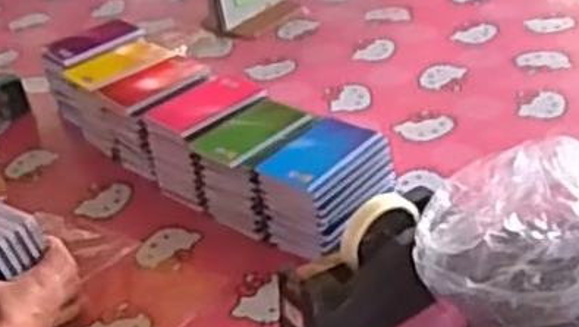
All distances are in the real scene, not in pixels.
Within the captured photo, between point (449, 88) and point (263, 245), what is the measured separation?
47.1cm

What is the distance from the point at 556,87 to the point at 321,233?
541mm

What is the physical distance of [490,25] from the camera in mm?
1656

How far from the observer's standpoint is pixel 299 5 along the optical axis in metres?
1.836

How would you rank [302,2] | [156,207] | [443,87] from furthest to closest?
[302,2]
[443,87]
[156,207]

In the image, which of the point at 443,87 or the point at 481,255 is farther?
the point at 443,87

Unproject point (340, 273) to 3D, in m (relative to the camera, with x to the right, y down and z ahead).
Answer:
(0.054, 0.115, 0.971)

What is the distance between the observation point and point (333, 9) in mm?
1811

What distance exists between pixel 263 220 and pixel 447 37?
641 millimetres

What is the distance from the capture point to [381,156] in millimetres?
1110

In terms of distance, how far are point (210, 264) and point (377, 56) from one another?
61.1cm

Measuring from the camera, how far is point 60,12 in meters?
2.110

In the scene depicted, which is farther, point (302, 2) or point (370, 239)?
point (302, 2)

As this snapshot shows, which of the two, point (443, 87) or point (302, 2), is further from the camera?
point (302, 2)

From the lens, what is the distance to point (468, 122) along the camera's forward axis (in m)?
1.351

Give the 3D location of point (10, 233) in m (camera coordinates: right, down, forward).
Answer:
(-0.294, 0.075, 1.007)

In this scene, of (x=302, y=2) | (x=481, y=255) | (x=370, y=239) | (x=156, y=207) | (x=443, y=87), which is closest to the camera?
(x=481, y=255)

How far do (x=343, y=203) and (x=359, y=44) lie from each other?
2.069ft

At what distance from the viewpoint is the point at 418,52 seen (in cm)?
158.7

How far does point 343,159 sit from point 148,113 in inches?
12.34

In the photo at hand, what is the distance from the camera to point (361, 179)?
3.564ft

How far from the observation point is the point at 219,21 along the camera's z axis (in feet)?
5.787

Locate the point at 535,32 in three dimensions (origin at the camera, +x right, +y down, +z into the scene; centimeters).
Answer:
(43.0, -22.8, 161.3)
